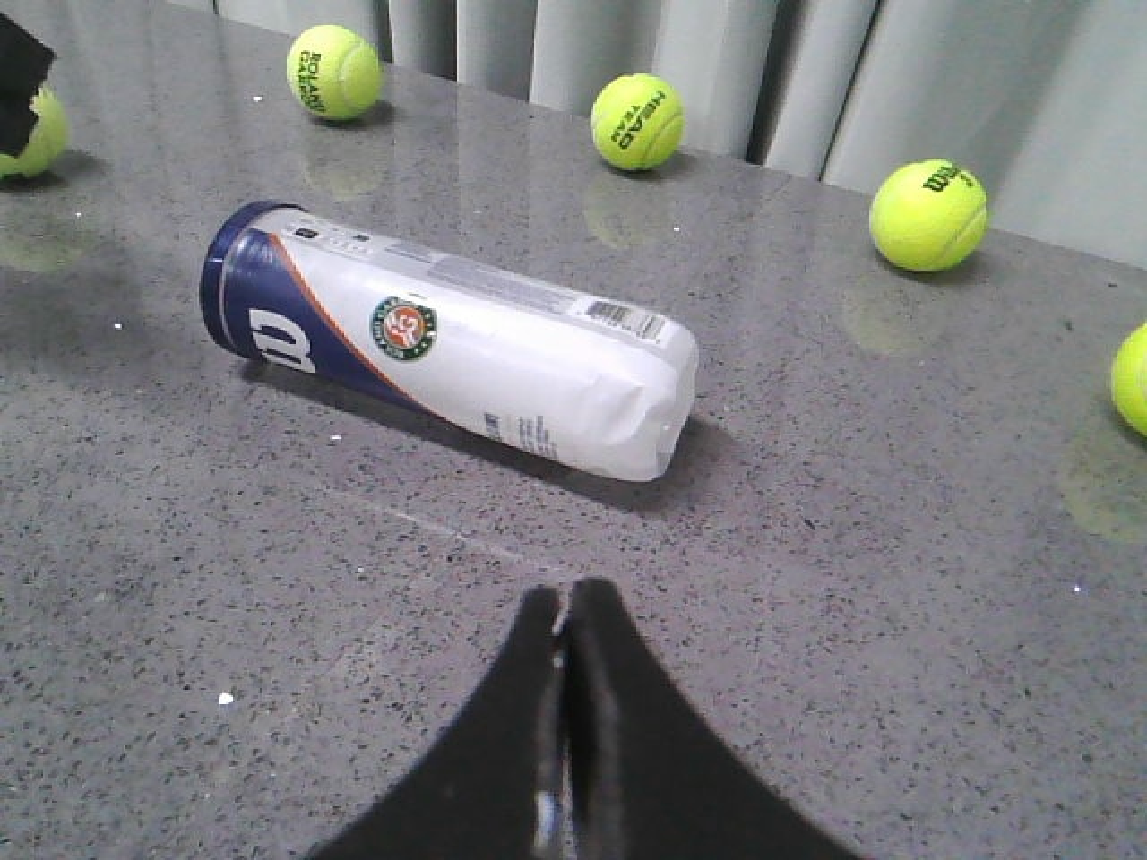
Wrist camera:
what is distance of the tennis ball near (635, 117) to the camera
The depth is 60.9 centimetres.

Planning a pinch grasp: is the tennis ball near (635, 117) narrower than the 9 centimetres finger gap? True or false?
True

